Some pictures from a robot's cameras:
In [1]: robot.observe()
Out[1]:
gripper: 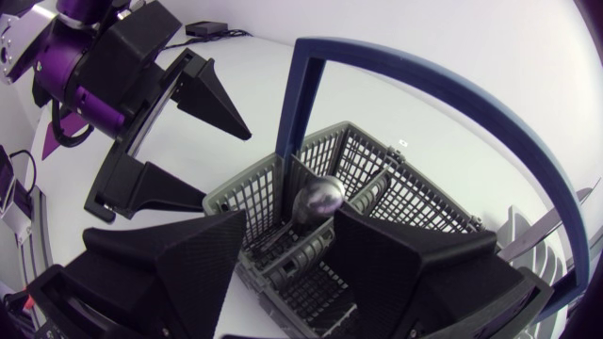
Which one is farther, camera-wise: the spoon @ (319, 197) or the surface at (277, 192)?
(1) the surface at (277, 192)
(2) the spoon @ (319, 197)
(1) the surface at (277, 192)
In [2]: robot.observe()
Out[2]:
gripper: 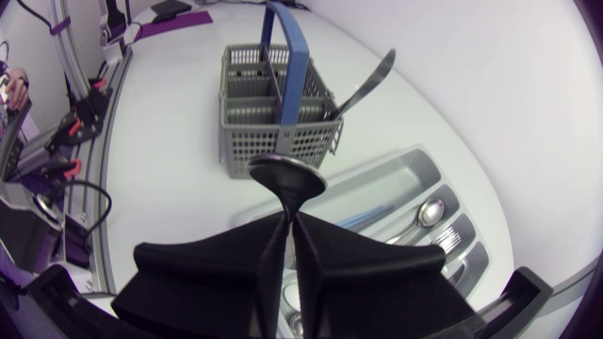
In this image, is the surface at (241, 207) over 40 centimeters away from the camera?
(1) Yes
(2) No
(2) No
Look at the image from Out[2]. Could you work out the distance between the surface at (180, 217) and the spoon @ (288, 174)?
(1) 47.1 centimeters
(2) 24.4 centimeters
(2) 24.4 centimeters
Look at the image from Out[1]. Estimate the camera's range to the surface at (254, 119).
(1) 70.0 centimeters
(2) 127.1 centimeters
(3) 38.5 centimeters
(3) 38.5 centimeters
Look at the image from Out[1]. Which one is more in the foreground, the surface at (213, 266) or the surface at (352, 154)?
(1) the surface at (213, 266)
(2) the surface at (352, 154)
(1) the surface at (213, 266)
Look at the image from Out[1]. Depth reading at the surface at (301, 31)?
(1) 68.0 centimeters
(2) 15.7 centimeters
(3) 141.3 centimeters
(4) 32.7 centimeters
(1) 68.0 centimeters
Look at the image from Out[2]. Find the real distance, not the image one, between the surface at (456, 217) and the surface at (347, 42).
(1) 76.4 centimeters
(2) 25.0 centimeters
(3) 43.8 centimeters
(1) 76.4 centimeters
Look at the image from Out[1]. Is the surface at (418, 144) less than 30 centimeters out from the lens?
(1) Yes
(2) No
(2) No
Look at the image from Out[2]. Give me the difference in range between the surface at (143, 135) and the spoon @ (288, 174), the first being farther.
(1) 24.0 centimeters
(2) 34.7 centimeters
(1) 24.0 centimeters
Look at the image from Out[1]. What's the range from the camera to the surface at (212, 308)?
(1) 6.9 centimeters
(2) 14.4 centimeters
(1) 6.9 centimeters
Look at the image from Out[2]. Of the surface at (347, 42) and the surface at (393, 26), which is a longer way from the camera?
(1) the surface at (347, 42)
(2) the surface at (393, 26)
(1) the surface at (347, 42)
